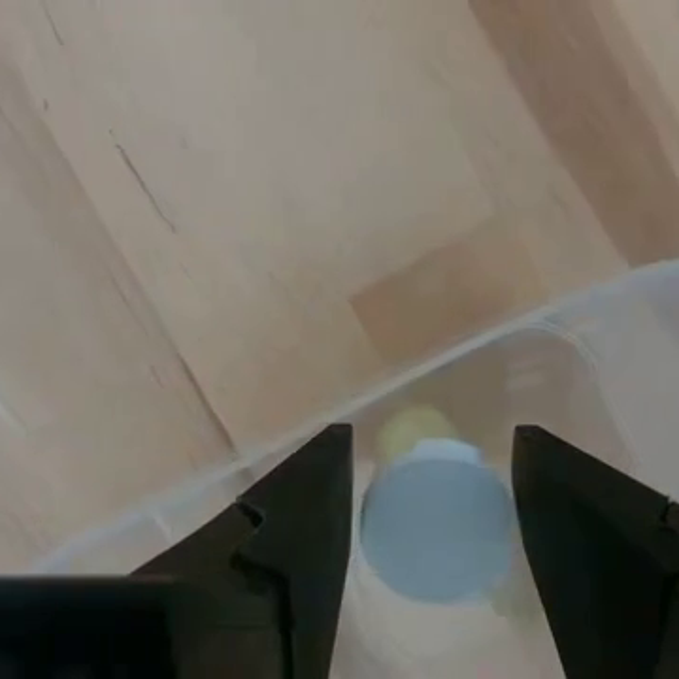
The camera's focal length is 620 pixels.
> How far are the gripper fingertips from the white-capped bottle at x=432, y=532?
Looks like 1.7 cm.
